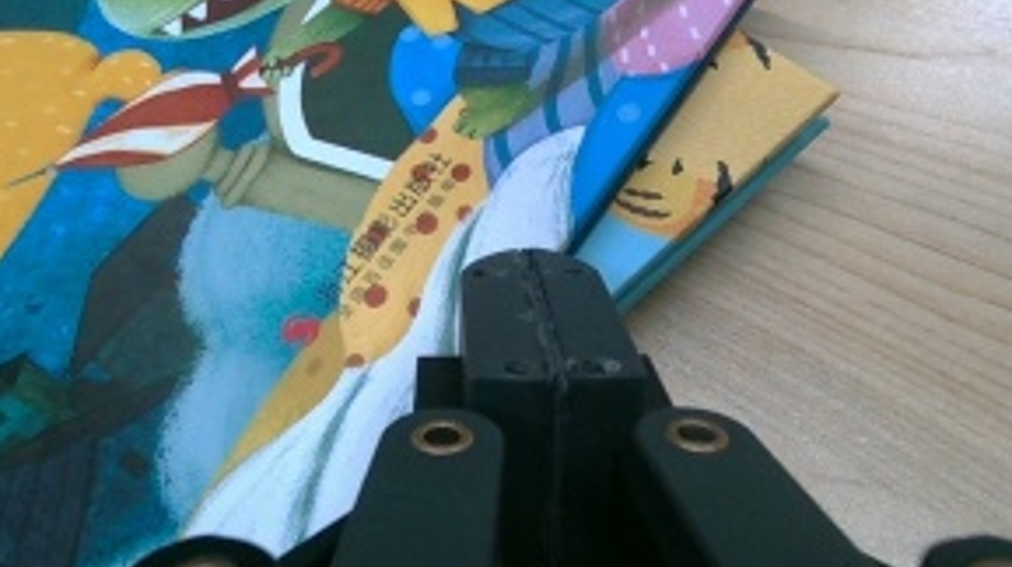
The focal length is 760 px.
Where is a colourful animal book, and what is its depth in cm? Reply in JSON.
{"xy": [747, 120], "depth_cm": 13.1}
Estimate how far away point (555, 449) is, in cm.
7.5
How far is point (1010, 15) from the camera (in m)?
0.159
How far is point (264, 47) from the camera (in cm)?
15.5
